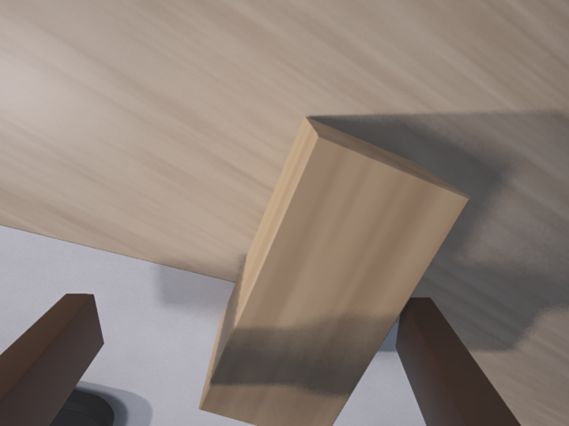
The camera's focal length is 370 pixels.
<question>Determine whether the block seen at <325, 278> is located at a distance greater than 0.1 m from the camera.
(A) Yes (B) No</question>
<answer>B</answer>
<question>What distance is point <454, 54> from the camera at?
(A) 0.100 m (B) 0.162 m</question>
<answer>A</answer>
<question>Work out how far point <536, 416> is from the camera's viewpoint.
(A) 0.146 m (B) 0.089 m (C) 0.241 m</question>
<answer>A</answer>
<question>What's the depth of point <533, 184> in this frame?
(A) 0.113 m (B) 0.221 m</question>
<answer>A</answer>
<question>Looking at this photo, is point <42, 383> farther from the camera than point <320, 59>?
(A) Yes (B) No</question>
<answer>B</answer>
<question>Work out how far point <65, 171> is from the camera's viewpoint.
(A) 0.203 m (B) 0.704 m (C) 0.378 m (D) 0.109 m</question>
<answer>D</answer>
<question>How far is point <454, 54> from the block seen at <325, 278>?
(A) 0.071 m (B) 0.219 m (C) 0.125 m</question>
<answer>A</answer>
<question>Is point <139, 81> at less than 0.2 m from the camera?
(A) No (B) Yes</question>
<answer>B</answer>
